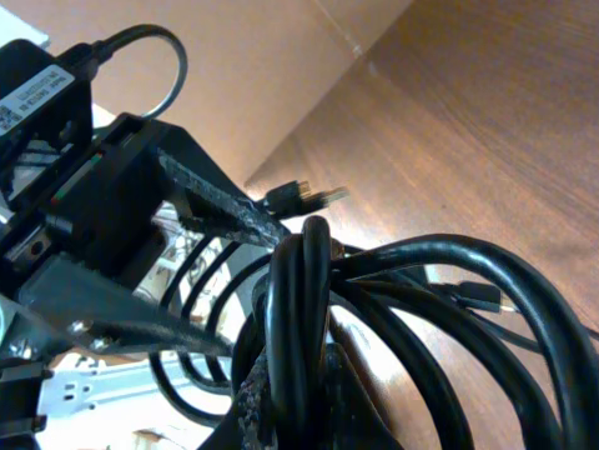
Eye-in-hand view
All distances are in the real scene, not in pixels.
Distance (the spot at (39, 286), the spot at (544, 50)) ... 25.5 inches
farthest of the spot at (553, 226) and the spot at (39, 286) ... the spot at (553, 226)
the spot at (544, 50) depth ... 21.6 inches
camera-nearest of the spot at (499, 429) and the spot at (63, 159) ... the spot at (63, 159)
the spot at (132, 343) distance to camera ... 6.5 inches
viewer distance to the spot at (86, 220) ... 6.7 inches
